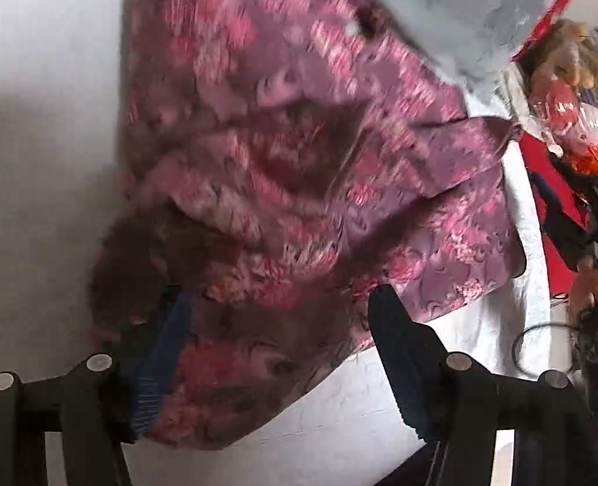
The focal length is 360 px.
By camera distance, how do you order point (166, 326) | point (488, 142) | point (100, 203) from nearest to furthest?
1. point (166, 326)
2. point (100, 203)
3. point (488, 142)

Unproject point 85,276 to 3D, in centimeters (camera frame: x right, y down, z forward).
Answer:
(-10.1, 1.9, 14.9)

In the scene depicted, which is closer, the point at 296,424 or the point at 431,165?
the point at 296,424

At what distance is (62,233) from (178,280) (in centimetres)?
6.3

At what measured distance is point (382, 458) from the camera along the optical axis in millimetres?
236

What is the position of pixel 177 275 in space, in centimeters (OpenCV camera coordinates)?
(-5.8, 1.6, 16.6)

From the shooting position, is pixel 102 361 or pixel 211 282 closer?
pixel 102 361

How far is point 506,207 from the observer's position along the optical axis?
1.249 ft

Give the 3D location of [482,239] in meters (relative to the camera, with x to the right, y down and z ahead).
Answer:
(0.194, 0.001, 0.342)

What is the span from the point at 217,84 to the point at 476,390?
0.195 m

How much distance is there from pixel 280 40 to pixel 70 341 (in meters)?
0.220

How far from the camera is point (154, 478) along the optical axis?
0.474ft

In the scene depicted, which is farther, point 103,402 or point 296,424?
point 296,424

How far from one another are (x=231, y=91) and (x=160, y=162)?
6.1cm

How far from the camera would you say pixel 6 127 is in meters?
0.133

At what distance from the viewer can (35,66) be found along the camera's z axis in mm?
150

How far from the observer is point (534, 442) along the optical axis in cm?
5.7

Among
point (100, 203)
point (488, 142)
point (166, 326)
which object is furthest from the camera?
point (488, 142)

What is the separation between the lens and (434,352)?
83 millimetres

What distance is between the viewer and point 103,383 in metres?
0.068

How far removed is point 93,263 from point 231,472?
0.447ft

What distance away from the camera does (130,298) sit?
15.5 cm

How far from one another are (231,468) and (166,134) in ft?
0.626
